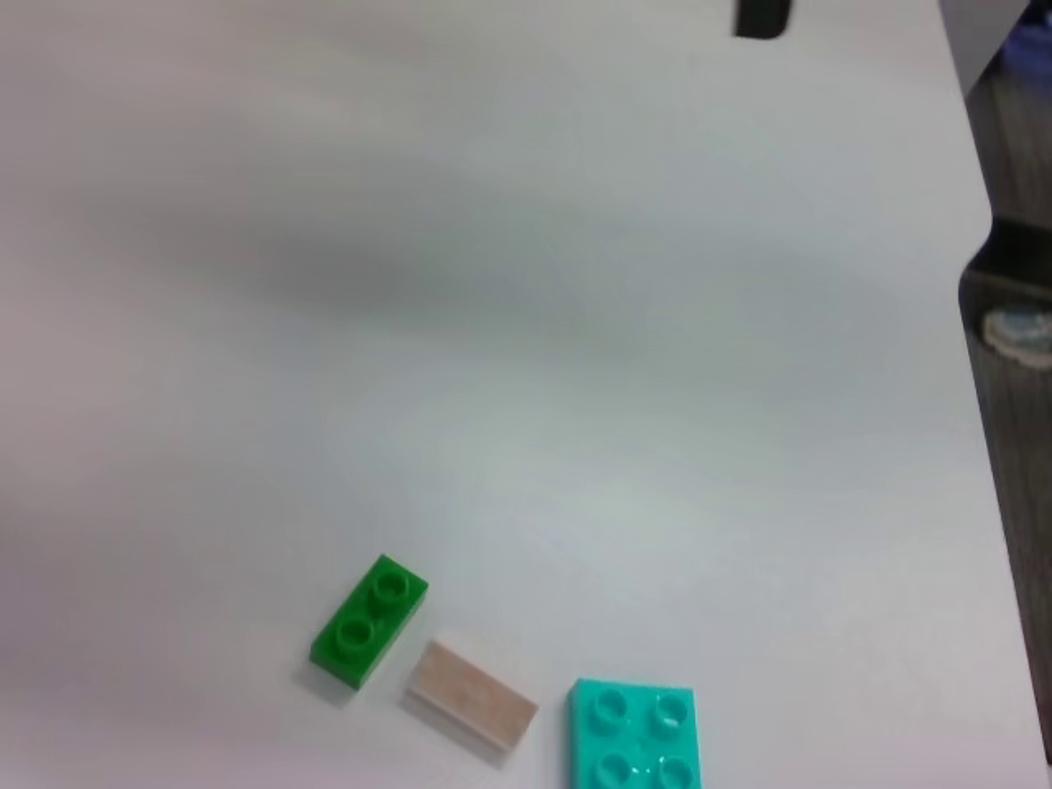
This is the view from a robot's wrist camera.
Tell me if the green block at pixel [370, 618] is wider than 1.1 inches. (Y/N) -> N
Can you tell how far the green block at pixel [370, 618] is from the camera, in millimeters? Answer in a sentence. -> The distance between the lens and the green block at pixel [370, 618] is 253 millimeters.
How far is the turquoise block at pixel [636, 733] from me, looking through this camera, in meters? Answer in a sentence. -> The turquoise block at pixel [636, 733] is at a depth of 0.249 meters.
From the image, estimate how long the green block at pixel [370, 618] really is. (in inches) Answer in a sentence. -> At its longest, the green block at pixel [370, 618] measures roughly 1.2 inches.
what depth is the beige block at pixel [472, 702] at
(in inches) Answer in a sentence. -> Seen from the camera, the beige block at pixel [472, 702] lies at a depth of 9.7 inches.
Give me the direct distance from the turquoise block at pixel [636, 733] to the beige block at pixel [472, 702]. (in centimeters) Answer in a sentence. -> In the real scene, the turquoise block at pixel [636, 733] and the beige block at pixel [472, 702] are separated by 4.2 centimeters, point to point.
